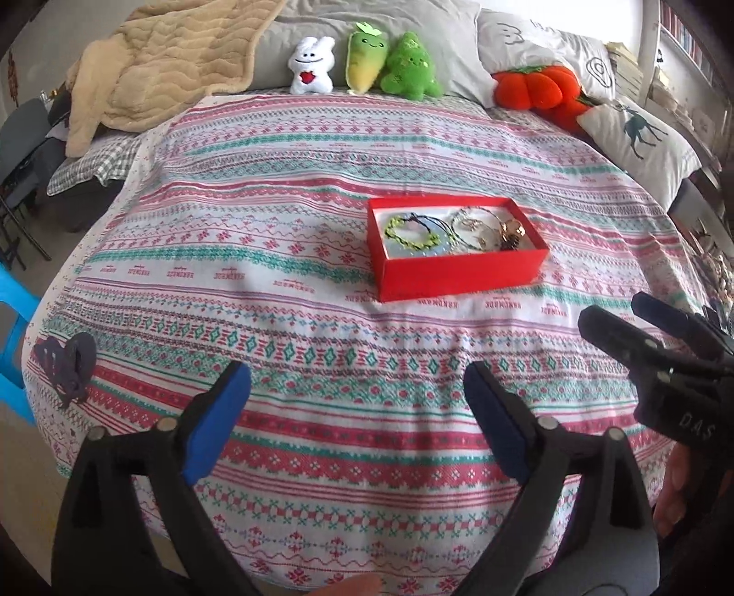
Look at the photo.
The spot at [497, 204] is 34 millimetres above the table.
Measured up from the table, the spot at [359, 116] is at 26 millimetres.
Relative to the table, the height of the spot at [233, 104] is 51 millimetres.
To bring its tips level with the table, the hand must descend 88 millimetres.
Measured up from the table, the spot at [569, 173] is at 22 millimetres.
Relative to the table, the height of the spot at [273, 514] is 0 millimetres.
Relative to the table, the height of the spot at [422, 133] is 20 millimetres.
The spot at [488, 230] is 24 millimetres above the table.
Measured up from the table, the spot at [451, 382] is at 0 millimetres.
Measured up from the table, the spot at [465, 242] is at 24 millimetres.
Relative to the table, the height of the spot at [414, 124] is 25 millimetres.
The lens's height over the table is 214 millimetres.
